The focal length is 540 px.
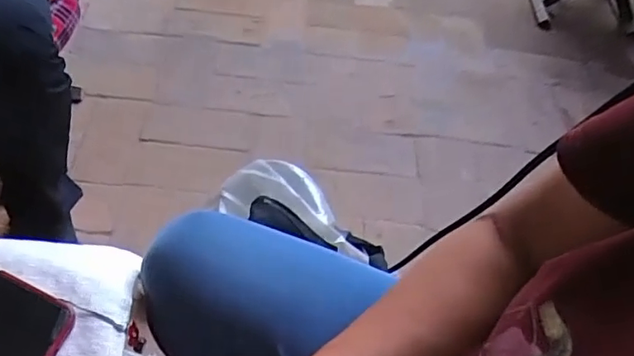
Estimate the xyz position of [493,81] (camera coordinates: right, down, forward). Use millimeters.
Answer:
(397, -224, 1313)

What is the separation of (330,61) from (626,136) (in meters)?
1.036

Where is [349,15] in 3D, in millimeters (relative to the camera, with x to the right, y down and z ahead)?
(77, -420, 1406)

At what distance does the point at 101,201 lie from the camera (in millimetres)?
965

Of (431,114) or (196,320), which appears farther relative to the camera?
(431,114)

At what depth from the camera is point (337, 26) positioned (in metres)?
1.366

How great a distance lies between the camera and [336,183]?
110.2 cm

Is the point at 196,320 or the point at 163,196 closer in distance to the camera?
the point at 196,320

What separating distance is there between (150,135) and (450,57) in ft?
2.381

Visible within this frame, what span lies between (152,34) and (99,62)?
16.1 centimetres

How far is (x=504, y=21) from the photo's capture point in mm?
1451

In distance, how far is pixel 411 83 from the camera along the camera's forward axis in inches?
50.70

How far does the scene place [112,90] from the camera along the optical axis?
1114 millimetres

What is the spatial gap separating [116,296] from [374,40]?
1.042 m

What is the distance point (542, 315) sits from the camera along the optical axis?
264 millimetres

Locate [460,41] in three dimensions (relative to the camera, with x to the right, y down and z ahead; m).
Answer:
(0.341, -0.333, 1.370)

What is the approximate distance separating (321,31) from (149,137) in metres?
0.516

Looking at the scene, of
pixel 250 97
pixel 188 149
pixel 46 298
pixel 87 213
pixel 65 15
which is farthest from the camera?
pixel 250 97

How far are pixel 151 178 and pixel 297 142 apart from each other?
0.315 meters

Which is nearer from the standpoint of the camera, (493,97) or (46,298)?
(46,298)

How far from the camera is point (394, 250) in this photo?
1.016 m

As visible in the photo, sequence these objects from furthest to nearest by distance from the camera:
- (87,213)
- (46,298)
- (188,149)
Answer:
1. (188,149)
2. (87,213)
3. (46,298)

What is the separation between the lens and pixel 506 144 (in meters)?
1.204
